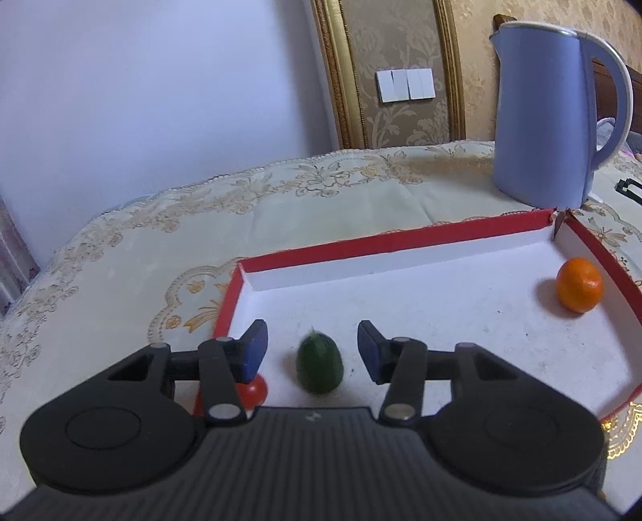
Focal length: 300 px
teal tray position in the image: No teal tray in this image.
